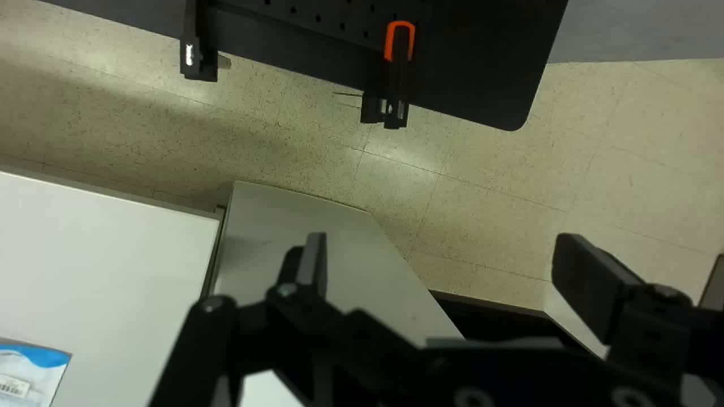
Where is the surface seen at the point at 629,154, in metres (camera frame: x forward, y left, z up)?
(1.728, -1.102, 0.214)

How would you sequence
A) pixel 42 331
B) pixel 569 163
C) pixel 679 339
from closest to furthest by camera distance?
pixel 679 339
pixel 42 331
pixel 569 163

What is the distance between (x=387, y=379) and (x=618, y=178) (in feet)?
6.535

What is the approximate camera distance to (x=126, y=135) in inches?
49.84

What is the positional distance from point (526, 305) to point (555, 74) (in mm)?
980

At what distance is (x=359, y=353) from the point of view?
86 mm

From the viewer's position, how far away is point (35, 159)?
4.037 feet

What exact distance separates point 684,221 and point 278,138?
6.101 ft

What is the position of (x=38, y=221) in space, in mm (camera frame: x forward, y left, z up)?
(635, 498, -25)

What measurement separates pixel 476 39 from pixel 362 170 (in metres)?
1.001

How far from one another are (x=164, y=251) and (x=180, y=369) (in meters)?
0.671

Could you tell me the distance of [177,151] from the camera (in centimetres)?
131.2

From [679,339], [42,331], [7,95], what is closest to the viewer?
[679,339]

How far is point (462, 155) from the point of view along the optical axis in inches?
61.09

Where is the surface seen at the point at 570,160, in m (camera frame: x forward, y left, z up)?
(1.671, -0.830, 0.180)

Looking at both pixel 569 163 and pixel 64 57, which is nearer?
pixel 64 57

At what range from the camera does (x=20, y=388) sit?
2.284 feet

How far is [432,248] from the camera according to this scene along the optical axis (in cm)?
164.5

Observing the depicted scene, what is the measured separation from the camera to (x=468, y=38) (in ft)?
1.590

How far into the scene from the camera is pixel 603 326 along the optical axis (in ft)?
0.428

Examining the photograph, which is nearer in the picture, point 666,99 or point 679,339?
point 679,339

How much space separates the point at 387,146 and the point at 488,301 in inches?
32.63

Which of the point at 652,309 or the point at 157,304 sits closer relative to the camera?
the point at 652,309
